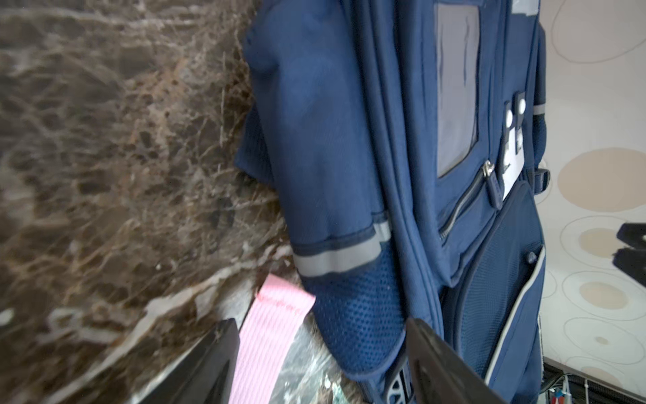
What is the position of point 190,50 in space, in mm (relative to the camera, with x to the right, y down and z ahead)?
(-53, -57, 91)

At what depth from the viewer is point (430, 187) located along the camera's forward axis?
0.368 ft

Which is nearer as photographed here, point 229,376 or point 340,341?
point 229,376

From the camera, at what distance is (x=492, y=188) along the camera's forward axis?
18.2 centimetres

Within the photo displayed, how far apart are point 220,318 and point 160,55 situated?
0.342 feet

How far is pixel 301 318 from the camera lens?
112 millimetres

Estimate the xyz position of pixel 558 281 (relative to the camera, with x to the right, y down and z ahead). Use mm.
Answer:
(497, 158, 472)

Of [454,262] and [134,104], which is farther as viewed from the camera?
[454,262]

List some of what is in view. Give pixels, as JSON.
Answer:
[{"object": "navy mesh side pocket", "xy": [359, 314]}]

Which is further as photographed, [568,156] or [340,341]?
[568,156]

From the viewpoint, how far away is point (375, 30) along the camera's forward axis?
8.5 centimetres

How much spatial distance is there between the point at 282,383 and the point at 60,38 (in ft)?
0.531

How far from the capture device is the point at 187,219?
0.093 m

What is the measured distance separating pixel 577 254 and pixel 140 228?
0.660 meters

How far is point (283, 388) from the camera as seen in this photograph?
122mm

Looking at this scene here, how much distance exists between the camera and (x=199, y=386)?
6.6cm

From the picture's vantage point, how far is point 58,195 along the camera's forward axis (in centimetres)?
7.1
